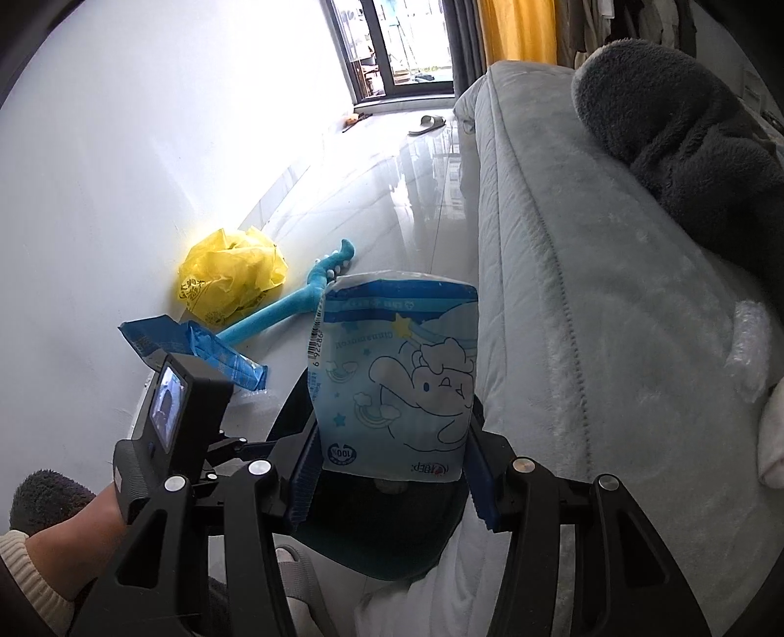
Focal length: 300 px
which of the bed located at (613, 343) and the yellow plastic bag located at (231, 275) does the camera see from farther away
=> The yellow plastic bag
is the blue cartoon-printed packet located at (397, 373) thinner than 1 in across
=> No
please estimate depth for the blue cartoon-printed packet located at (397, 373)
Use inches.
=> About 3.8 in
